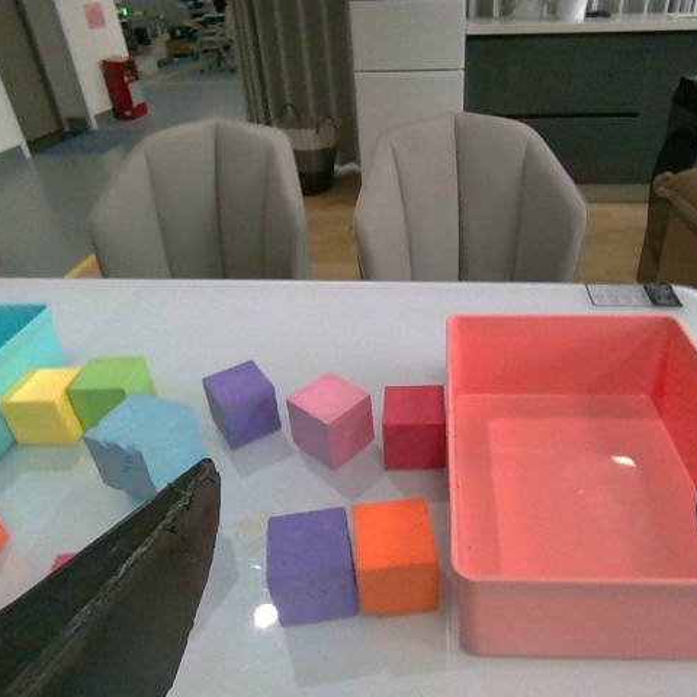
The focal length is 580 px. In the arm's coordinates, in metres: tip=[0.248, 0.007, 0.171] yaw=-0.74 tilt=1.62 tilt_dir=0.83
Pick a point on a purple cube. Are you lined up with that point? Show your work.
Purple cube: pixel (311, 564)
Spot straight below the gripper: below the image
Error right in the image ≈ -0.089 m
Error up in the image ≈ 0.219 m
Image right, in the arm's axes = (cos(yaw), sin(yaw)) = (cos(-0.74), sin(-0.74)) = (0.738, -0.674)
Image up, in the arm's axes = (-sin(yaw), cos(yaw)) = (0.674, 0.738)
Move = error right × image right + error up × image up = -0.089 × (0.738, -0.674) + 0.219 × (0.674, 0.738) = (0.082, 0.222) m
New position = tip + move = (0.248, 0.007) + (0.082, 0.222) = (0.330, 0.229) m
Distance to move = √(0.082² + 0.222²) = 0.237 m
Lined up (within 0.02 m)? 0.237 ≥ 0.02, so no
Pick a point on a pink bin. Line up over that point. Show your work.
Pink bin: pixel (601, 612)
Spot straight below the gripper: below the image
Error right in the image ≈ 0.106 m
Error up in the image ≈ 0.175 m
Image right, in the arm's axes = (cos(yaw), sin(yaw)) = (cos(-0.74), sin(-0.74)) = (0.738, -0.674)
Image up, in the arm's axes = (-sin(yaw), cos(yaw)) = (0.674, 0.738)
Move = error right × image right + error up × image up = 0.106 × (0.738, -0.674) + 0.175 × (0.674, 0.738) = (0.196, 0.058) m
New position = tip + move = (0.248, 0.007) + (0.196, 0.058) = (0.444, 0.065) m
Distance to move = √(0.196² + 0.058²) = 0.204 m
Lined up to begin with (within 0.02 m)? 0.204 ≥ 0.02, so no
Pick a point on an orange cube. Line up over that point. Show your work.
Orange cube: pixel (398, 555)
Spot straight below the gripper: below the image
Error right in the image ≈ -0.027 m
Error up in the image ≈ 0.225 m
Image right, in the arm's axes = (cos(yaw), sin(yaw)) = (cos(-0.74), sin(-0.74)) = (0.738, -0.674)
Image up, in the arm's axes = (-sin(yaw), cos(yaw)) = (0.674, 0.738)
Move = error right × image right + error up × image up = -0.027 × (0.738, -0.674) + 0.225 × (0.674, 0.738) = (0.132, 0.184) m
New position = tip + move = (0.248, 0.007) + (0.132, 0.184) = (0.380, 0.191) m
Distance to move = √(0.132² + 0.184²) = 0.226 m
Lined up to begin with (within 0.02 m)? 0.226 ≥ 0.02, so no
